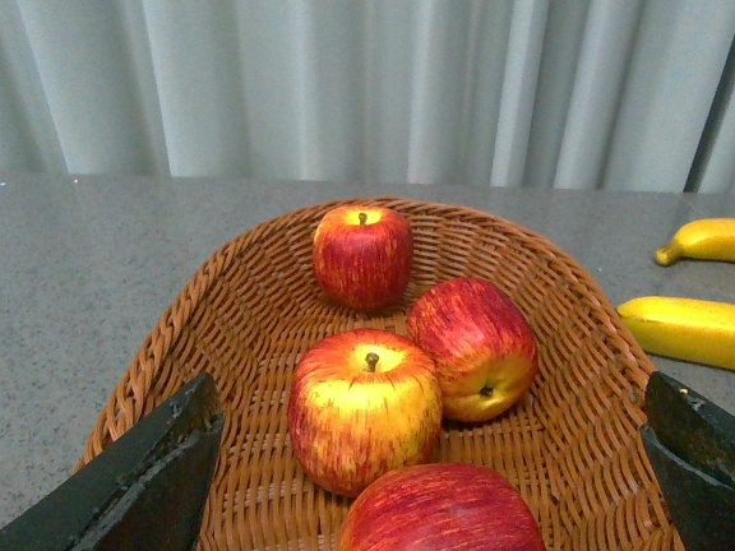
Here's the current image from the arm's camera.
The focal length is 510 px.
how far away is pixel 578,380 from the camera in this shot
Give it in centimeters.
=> 26.3 centimeters
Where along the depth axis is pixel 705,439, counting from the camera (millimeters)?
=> 80 millimeters
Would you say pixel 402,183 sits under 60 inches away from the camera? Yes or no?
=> Yes
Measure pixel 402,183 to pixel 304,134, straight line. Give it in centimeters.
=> 13.5 centimeters
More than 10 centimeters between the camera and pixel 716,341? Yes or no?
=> Yes
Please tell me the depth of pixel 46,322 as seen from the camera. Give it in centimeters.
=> 37.6 centimeters
